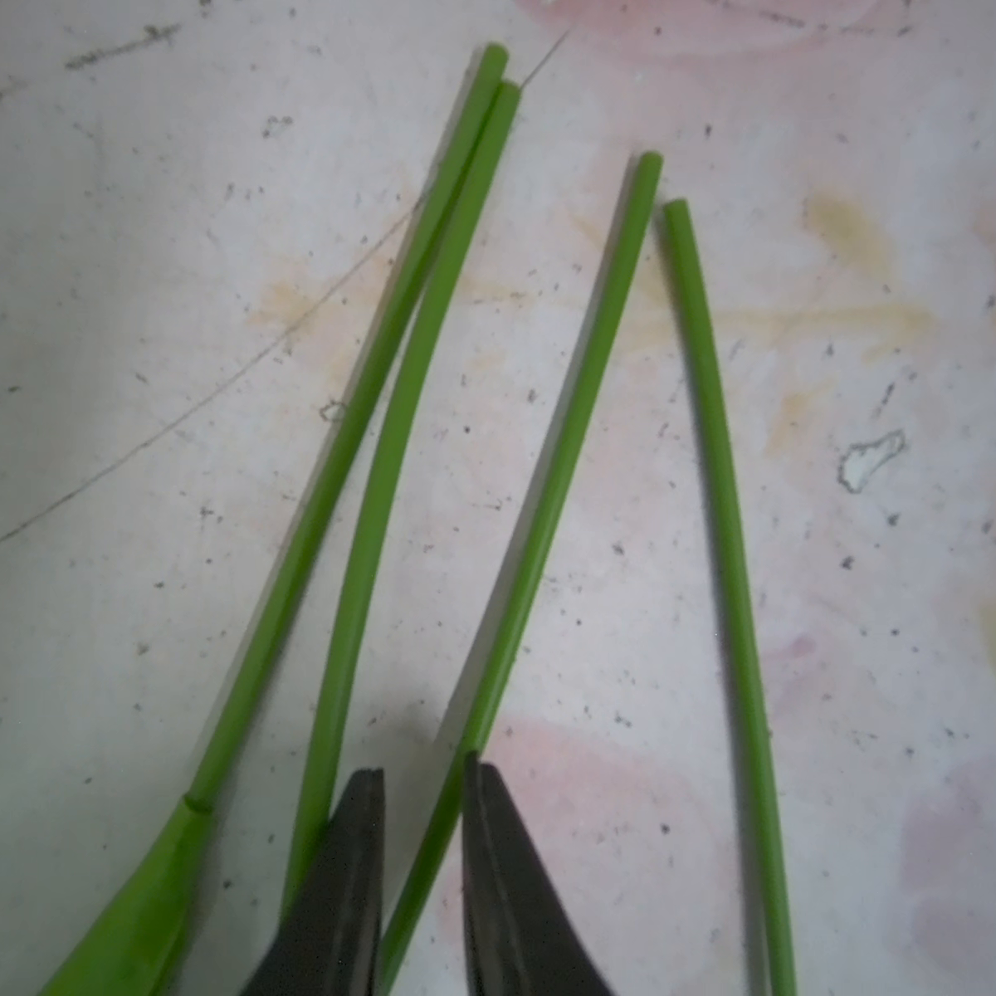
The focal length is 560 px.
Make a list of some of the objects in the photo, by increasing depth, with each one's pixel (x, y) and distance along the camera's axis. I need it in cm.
1. green plastic stick: [138, 942], 9.5 cm
2. green plastic stick: [317, 791], 10.3 cm
3. green plastic stick: [705, 376], 11.5 cm

